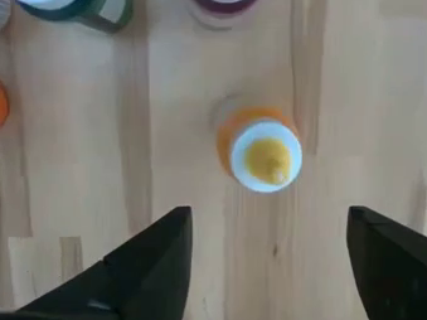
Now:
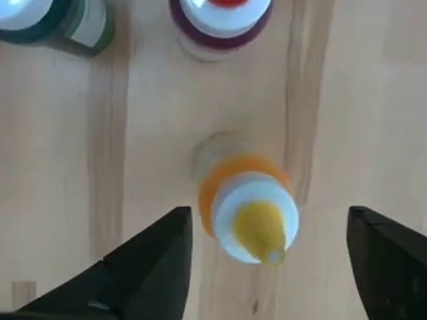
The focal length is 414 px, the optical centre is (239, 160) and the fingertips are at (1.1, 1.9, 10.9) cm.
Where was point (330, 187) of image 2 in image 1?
[337, 140]
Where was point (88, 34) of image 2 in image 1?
[112, 11]
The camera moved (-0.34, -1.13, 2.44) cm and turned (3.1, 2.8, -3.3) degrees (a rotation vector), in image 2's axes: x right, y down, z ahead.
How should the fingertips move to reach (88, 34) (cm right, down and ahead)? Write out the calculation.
Match in image 1: (112, 11)
Lens distortion: small
Corrected for the turn = (112, 11) rotated by (-3.1, -2.8, 3.3) degrees = (100, 26)
Parallax in x = 100 - 88 = 12 px
Pixels from centre = 100 - 239 = -139 px
Depth = (focal length × move right - pixels from centre × move ahead) / parallax = (414 × (-0.34) - (-139) × 2.44) / 12 = (-140.76 - (-339.16)) / 12 = 198.4 / 12 = 16.5 cm
Right of the camera = (x - centre x) × depth / focal length = (88 - 239) × 16.5 / 414 = -6.0 cm
Down from the camera = (y - centre y) × depth / focal length = (34 - 160) × 16.5 / 414 = -5.0 cm
Offset = (right, down, depth) - fingertips = (-6.0, -5.0, 16.5) - (1.1, 1.9, 10.9) = (-7.1, -6.9, 5.6) cm
Would closing now pinch that exact spot? no
